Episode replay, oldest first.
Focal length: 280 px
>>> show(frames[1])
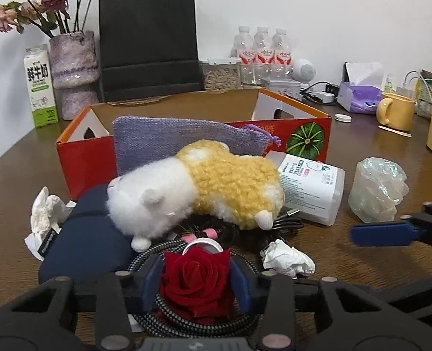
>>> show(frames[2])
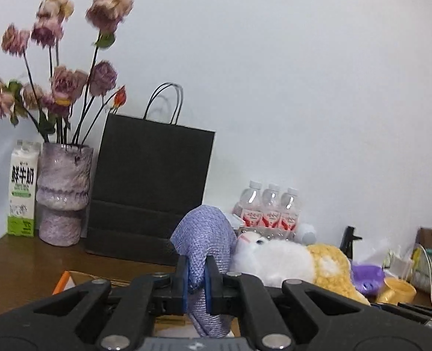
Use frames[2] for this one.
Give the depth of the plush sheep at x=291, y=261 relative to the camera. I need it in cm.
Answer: It's about 18.9 centimeters away.
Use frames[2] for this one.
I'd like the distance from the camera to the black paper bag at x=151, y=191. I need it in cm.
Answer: Roughly 60.8 centimeters.
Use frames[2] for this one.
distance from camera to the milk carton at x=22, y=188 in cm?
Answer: Estimated at 53.9 centimeters.
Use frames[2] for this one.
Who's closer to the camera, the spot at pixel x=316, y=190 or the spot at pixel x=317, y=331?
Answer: The spot at pixel x=317, y=331 is nearer the lens.
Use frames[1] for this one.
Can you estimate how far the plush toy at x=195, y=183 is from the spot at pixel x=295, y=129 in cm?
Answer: The distance is about 16.6 centimeters.
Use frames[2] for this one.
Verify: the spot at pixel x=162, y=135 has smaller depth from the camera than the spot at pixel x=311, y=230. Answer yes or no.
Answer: Yes.
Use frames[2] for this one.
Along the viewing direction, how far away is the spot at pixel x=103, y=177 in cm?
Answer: 57.9 centimeters or so.
